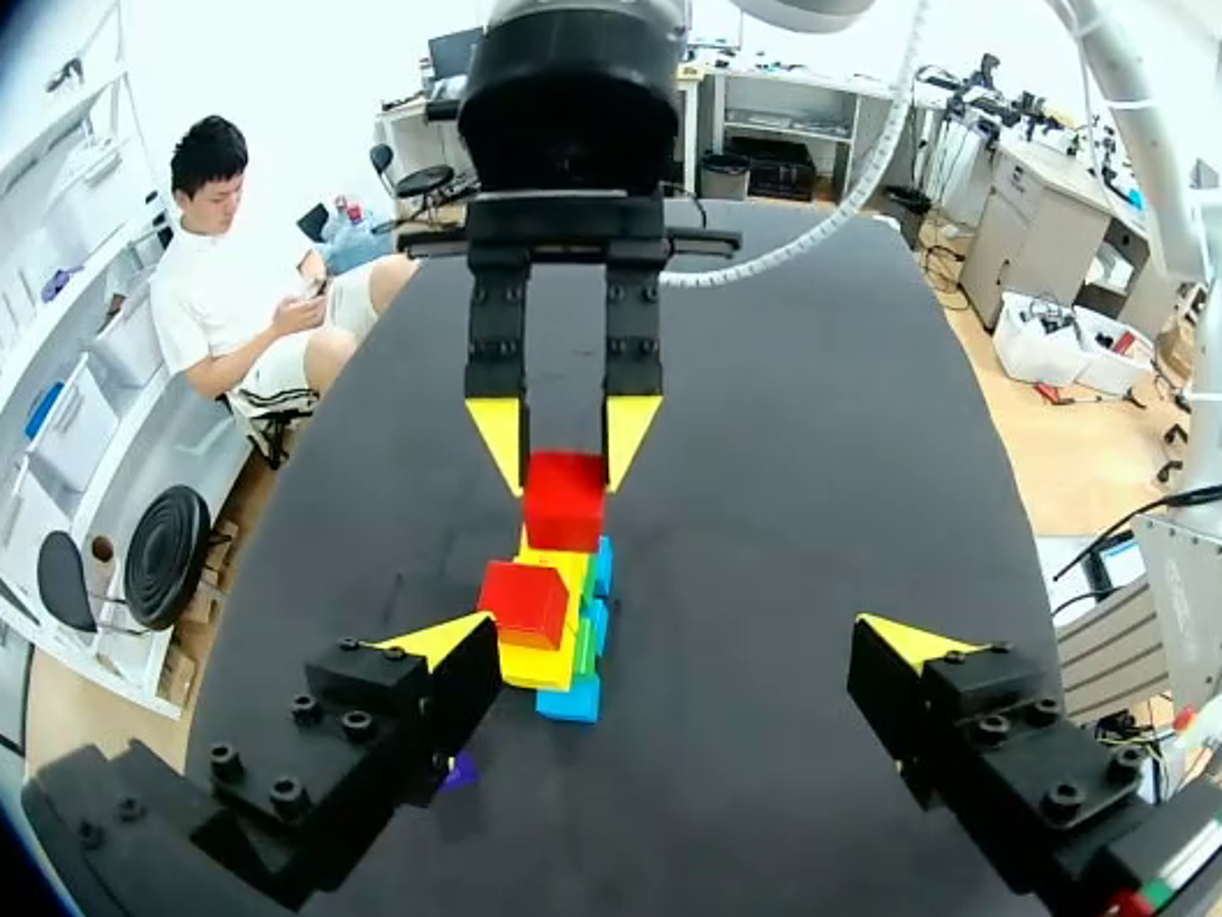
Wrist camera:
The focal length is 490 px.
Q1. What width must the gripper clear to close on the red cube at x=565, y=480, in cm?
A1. Maybe 3 cm.

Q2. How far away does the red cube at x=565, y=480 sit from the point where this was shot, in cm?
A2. About 19 cm from the camera.

